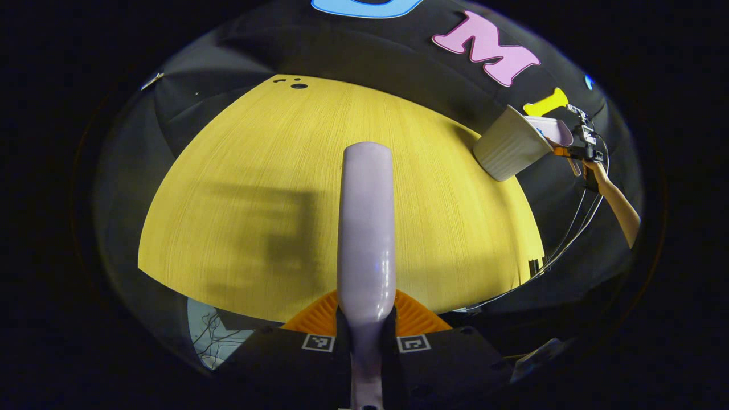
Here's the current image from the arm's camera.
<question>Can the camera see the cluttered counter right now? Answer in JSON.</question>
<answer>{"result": false}</answer>
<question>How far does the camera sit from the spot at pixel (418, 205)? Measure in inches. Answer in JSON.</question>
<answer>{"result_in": 13.0}</answer>
